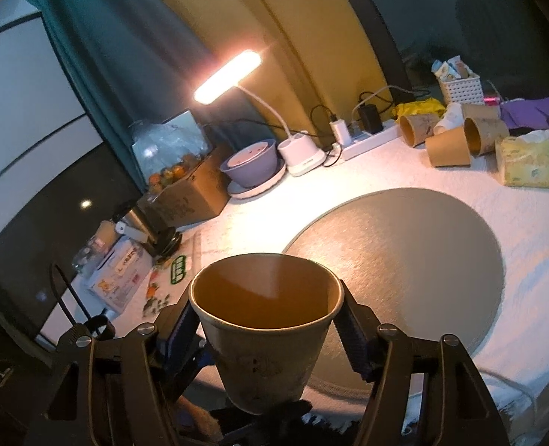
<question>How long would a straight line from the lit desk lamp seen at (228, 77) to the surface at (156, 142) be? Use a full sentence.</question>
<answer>The distance from the lit desk lamp seen at (228, 77) to the surface at (156, 142) is 33.6 centimetres.</answer>
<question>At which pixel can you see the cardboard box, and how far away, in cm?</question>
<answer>(191, 195), 55.6 centimetres</answer>
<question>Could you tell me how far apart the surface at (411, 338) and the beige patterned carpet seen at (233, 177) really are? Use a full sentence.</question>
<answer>I don't see the beige patterned carpet anywhere in the frame.</answer>
